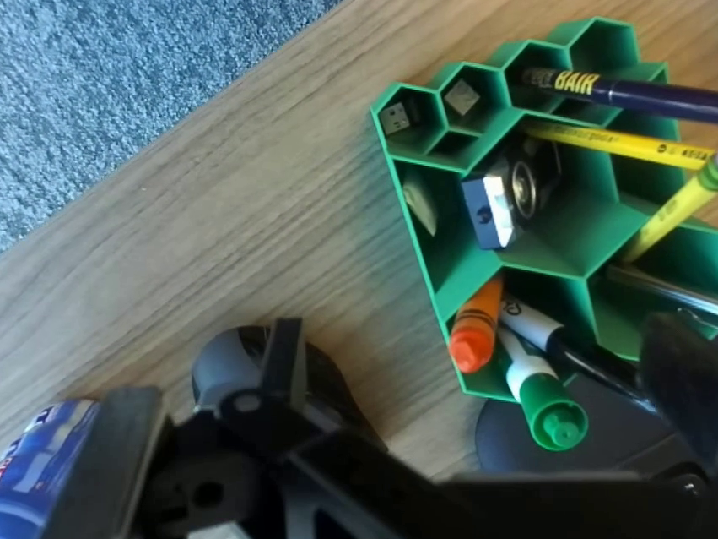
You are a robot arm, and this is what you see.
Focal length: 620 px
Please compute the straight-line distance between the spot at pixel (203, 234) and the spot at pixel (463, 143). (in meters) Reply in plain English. The distance of the spot at pixel (203, 234) from the spot at pixel (463, 143) is about 0.131 meters.
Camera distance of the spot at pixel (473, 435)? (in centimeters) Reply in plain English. The distance from the camera to the spot at pixel (473, 435) is 32.7 centimeters.
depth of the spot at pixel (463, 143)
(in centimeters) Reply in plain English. Measured from the camera, the spot at pixel (463, 143) is 24.7 centimeters away.
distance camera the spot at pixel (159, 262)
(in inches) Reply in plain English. Looking through the camera, the spot at pixel (159, 262) is about 11.9 inches away.
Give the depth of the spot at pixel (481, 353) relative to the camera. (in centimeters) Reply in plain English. The spot at pixel (481, 353) has a depth from the camera of 19.5 centimeters.
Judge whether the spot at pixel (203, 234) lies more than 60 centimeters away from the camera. No
